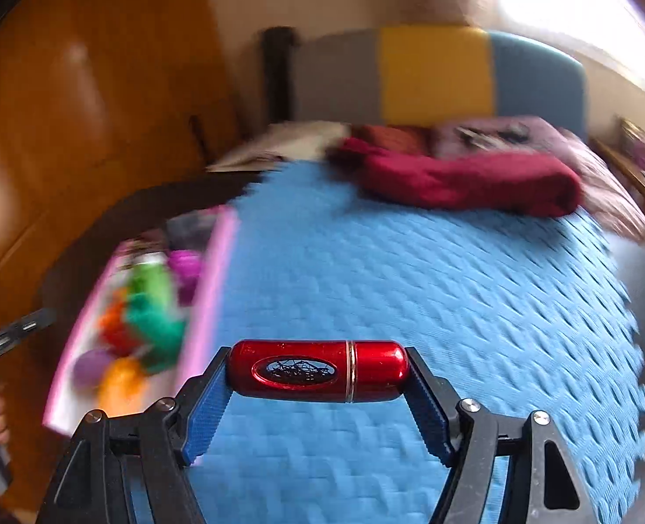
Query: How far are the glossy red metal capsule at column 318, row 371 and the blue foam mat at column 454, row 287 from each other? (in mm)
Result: 165mm
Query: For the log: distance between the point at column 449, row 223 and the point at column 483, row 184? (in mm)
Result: 68mm
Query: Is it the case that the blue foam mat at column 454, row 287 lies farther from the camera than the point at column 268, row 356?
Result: yes
